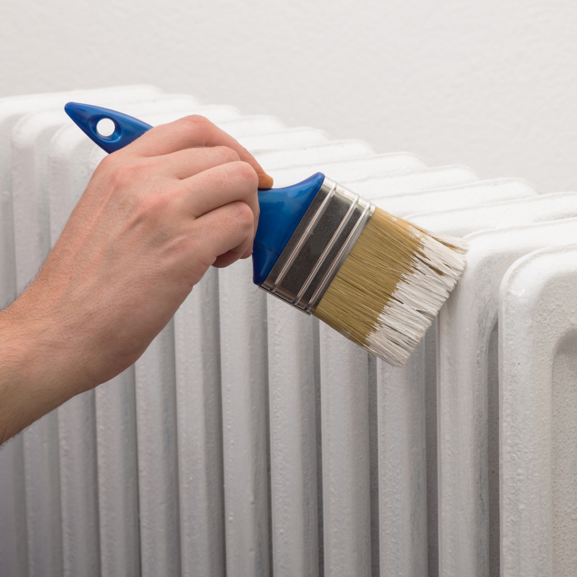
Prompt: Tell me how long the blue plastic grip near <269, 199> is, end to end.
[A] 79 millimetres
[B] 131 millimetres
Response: B

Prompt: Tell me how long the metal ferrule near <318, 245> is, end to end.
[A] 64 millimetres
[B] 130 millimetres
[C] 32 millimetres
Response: A

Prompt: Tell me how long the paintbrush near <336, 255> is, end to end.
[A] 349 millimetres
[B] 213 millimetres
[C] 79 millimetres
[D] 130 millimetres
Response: B

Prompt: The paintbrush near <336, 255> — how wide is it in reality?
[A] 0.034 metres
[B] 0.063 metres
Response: B

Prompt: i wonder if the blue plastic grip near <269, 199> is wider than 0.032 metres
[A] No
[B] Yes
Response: B

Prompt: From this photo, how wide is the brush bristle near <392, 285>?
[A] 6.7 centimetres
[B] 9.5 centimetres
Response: A

